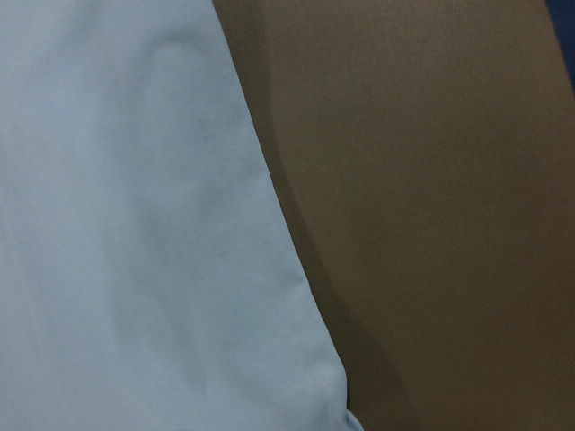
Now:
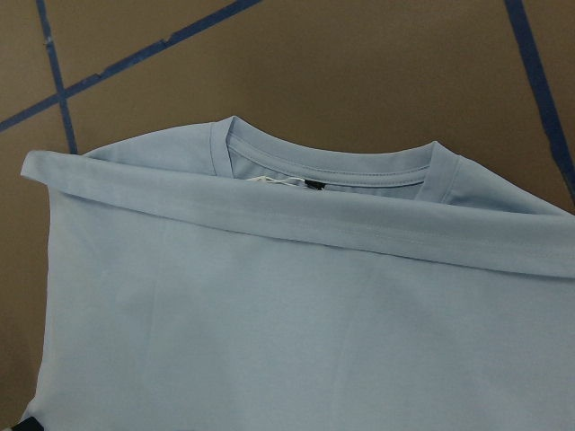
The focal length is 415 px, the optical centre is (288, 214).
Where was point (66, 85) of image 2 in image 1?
out of view
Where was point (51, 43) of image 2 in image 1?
out of view
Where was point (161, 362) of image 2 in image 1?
out of view
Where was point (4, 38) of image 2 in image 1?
out of view
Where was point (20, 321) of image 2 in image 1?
out of view
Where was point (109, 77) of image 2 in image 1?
out of view
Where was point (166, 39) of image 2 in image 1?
out of view
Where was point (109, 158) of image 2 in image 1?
out of view
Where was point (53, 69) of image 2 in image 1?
out of view
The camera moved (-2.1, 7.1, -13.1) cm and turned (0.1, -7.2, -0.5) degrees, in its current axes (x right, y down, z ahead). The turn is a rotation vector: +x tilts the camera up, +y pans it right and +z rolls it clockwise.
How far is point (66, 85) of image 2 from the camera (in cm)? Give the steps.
Match in image 1: out of view, so can't triangulate
Depth ≈ 40.6 cm
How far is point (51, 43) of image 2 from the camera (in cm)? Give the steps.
Match in image 1: out of view, so can't triangulate
Depth ≈ 41.4 cm
